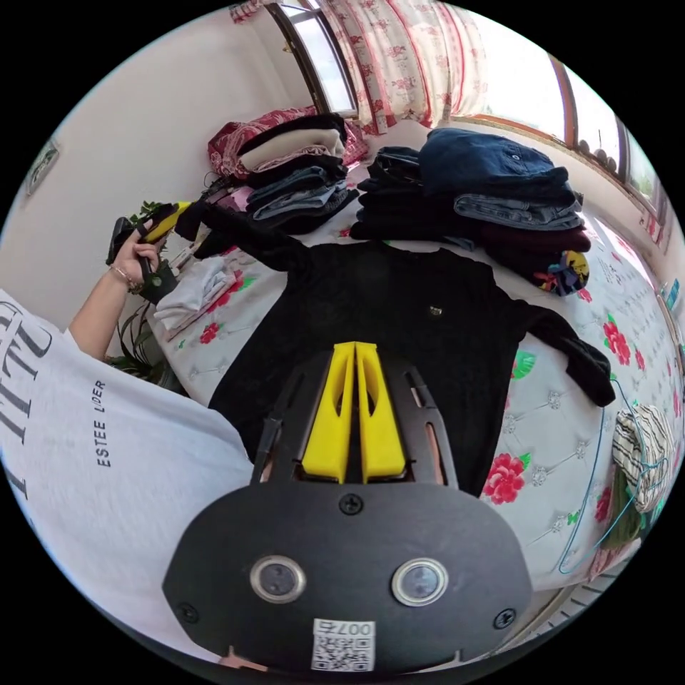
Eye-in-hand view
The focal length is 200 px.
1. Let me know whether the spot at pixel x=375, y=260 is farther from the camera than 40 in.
No
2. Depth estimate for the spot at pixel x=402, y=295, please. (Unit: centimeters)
Approx. 46.1 cm
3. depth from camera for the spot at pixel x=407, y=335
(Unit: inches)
Approx. 15.9 in
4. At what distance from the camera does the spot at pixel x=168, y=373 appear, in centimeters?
Approx. 106.3 cm
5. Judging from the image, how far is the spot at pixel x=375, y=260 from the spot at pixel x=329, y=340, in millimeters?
Approx. 287 mm
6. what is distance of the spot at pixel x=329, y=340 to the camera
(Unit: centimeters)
Approx. 44.1 cm
